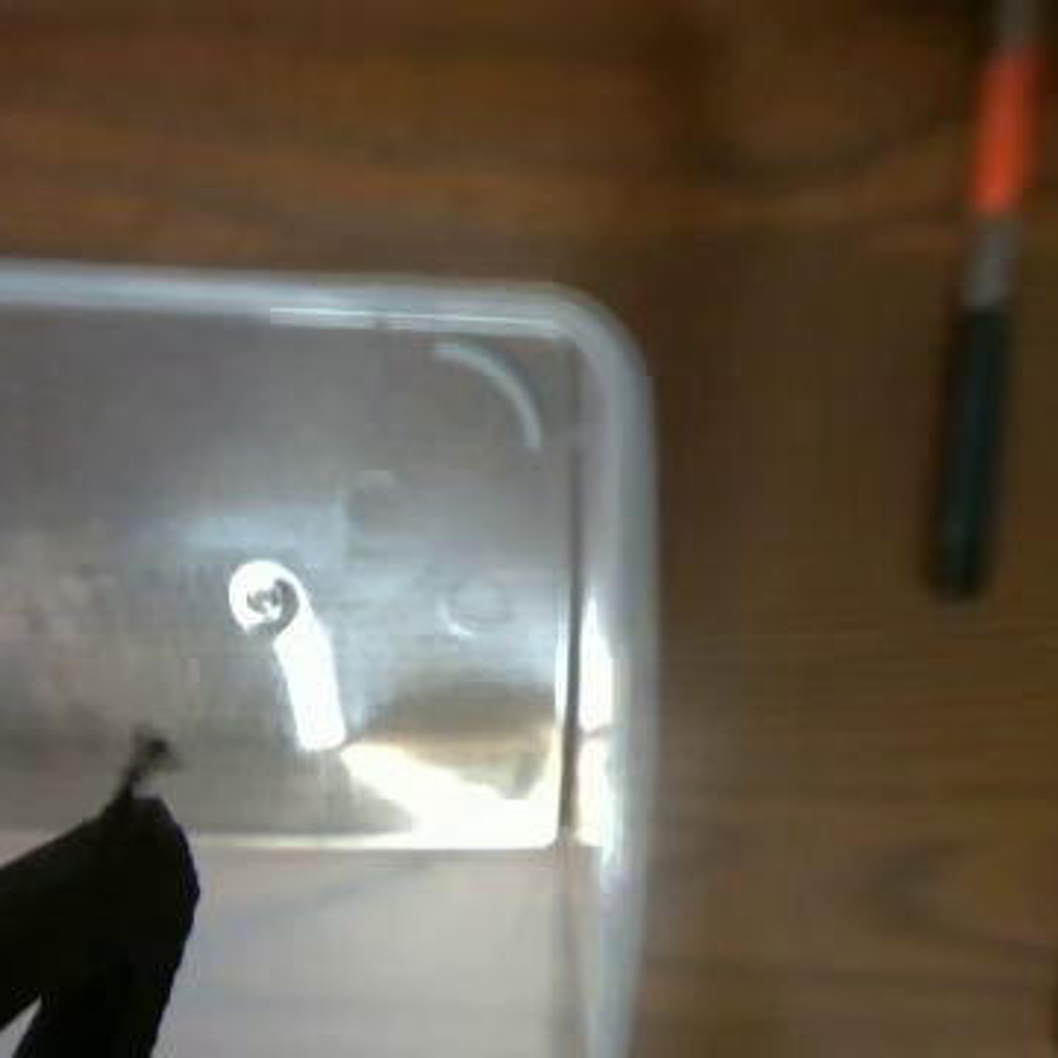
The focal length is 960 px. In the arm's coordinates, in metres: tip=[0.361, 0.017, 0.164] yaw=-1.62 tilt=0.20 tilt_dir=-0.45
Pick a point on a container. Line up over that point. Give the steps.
Container: at (224, 509)
Going straight down, the gripper lands at: (592, 498)
Gap right in the picture ≈ -0.101 m
Gap up in the picture ≈ -0.003 m
Picture right, in the arm's axes = (cos(yaw), sin(yaw)) = (cos(-1.62), sin(-1.62)) = (-0.049, -0.999)
Picture up, in the arm's axes = (-sin(yaw), cos(yaw)) = (0.999, -0.049)
Move = gap right × picture right + gap up × picture up = -0.101 × (-0.049, -0.999) + (-0.003) × (0.999, -0.049) = (0.002, 0.101) m
Goal = tip + move = (0.361, 0.017) + (0.002, 0.101) = (0.363, 0.118) m
Distance to move = √(0.002² + 0.101²) = 0.101 m
Lined up already (within 0.02 m)? 0.101 ≥ 0.02, so no
